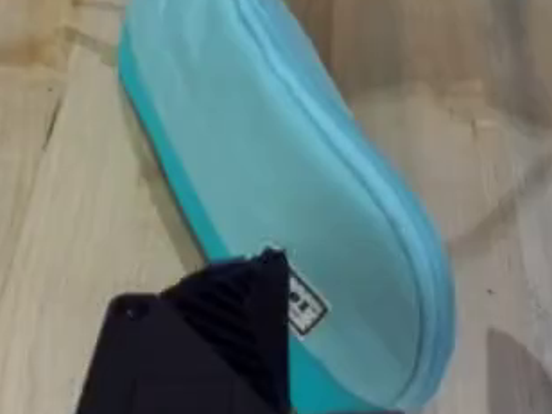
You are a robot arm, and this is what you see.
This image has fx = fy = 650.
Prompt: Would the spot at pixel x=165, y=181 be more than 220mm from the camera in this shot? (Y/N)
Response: Y

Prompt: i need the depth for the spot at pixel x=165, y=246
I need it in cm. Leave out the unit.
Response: 29.2

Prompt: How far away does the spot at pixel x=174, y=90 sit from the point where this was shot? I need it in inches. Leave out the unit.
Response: 10.7

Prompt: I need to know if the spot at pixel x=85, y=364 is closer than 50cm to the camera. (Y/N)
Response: Y

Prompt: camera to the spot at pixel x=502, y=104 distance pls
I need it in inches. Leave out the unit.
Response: 13.6

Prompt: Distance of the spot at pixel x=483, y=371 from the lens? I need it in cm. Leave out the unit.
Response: 27.2

